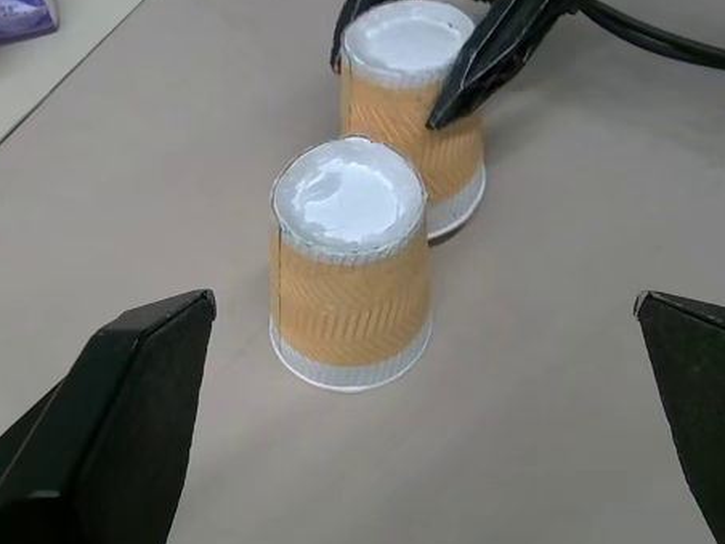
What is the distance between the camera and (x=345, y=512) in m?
0.230

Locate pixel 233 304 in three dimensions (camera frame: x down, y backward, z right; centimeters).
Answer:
(1.4, -28.2, -5.8)

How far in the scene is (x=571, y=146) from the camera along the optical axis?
1.099 ft

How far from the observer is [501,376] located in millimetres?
261

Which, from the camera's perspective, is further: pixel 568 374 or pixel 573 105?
pixel 573 105

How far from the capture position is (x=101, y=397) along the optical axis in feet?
0.218

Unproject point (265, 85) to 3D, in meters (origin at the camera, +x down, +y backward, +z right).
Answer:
(-0.107, -0.364, -0.056)

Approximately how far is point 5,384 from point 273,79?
0.700ft

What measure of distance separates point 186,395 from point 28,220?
26.4 centimetres

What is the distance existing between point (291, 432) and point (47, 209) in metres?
0.172

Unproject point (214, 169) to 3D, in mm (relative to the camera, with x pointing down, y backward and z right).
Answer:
(-53, -328, -77)

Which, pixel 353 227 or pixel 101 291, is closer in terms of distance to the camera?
pixel 353 227

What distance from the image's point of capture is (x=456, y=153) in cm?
26.1

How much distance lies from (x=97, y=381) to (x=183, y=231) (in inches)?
9.65

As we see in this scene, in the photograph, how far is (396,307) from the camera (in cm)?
23.0

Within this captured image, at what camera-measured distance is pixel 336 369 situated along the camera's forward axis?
0.251 m

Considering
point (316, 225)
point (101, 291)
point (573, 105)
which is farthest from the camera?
point (573, 105)

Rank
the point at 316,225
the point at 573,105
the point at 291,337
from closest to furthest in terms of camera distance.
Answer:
1. the point at 316,225
2. the point at 291,337
3. the point at 573,105

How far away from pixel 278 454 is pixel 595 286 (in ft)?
0.518

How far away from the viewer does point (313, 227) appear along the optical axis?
207mm

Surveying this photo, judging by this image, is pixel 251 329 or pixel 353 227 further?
pixel 251 329

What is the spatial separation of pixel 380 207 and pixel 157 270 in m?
0.130

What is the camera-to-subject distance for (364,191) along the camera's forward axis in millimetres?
215
